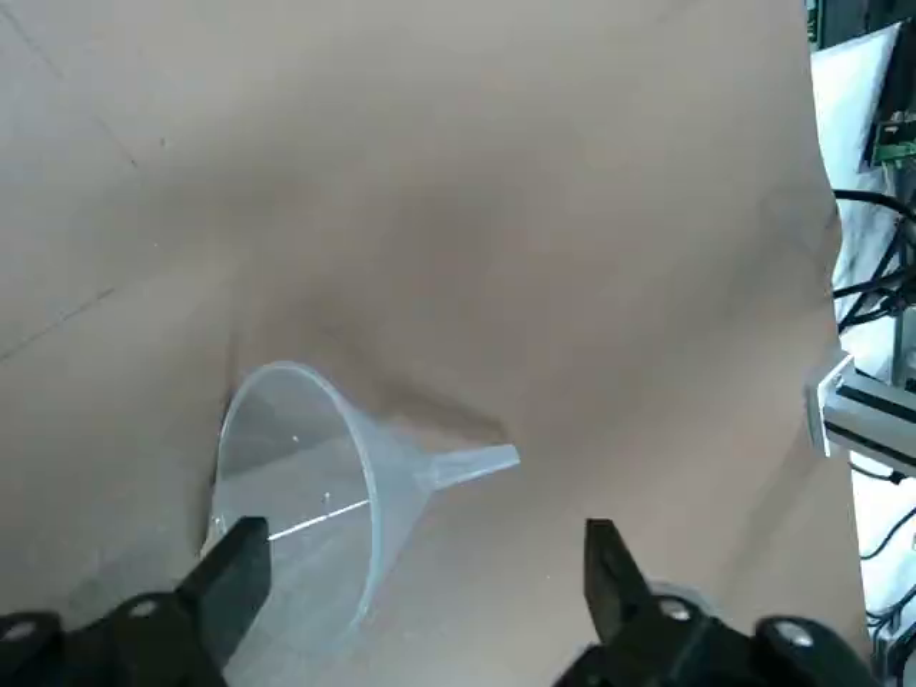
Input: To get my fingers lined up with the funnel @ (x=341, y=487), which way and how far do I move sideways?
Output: left by 4.2 centimeters
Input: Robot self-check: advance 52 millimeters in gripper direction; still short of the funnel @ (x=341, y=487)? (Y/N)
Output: Y
